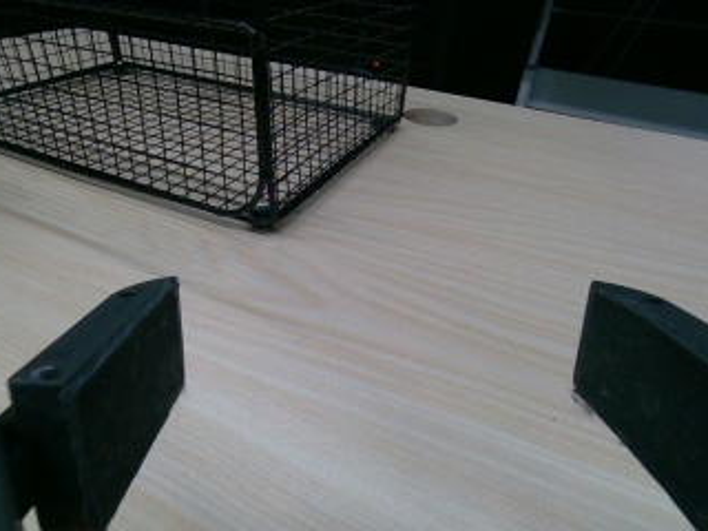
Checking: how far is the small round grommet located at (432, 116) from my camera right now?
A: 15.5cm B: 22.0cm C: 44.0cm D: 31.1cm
C
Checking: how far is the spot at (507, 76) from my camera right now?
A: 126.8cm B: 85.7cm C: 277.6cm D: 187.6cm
D
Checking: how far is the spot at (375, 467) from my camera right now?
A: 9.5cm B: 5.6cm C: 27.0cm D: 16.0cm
D
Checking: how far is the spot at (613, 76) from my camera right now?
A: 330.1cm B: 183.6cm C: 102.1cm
B
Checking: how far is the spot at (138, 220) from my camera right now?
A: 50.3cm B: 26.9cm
B
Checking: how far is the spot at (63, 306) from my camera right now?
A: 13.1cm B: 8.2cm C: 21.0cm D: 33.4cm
C
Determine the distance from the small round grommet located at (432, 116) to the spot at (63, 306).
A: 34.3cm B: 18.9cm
A
